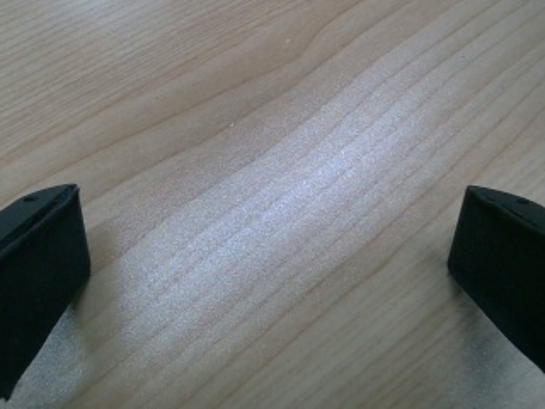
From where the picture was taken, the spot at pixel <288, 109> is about 12 centimetres away.
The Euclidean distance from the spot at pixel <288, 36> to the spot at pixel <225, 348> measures 10 centimetres.
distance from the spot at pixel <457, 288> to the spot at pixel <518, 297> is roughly 3 centimetres
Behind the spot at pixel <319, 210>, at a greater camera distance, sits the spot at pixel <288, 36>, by 2 centimetres.
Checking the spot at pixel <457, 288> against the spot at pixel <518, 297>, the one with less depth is the spot at pixel <518, 297>.
